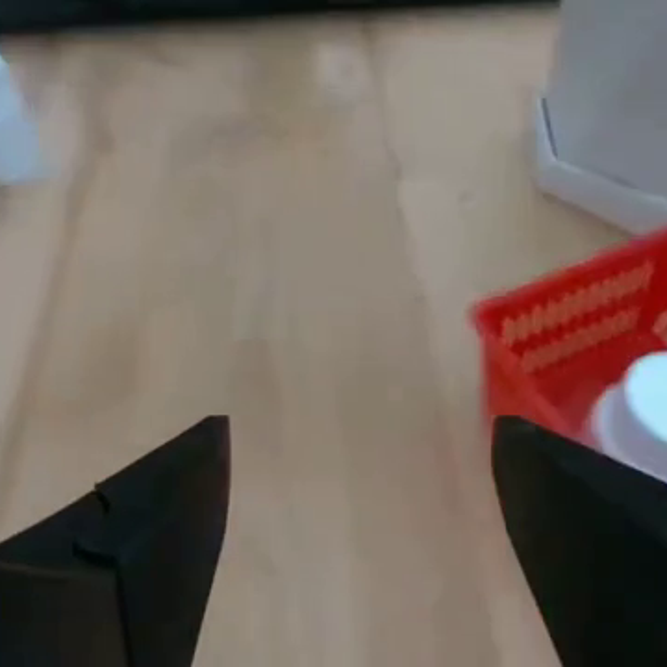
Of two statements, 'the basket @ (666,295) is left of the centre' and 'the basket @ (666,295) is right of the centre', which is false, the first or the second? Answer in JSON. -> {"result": "the first"}
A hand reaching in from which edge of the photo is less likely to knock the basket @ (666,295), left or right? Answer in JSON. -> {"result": "left"}
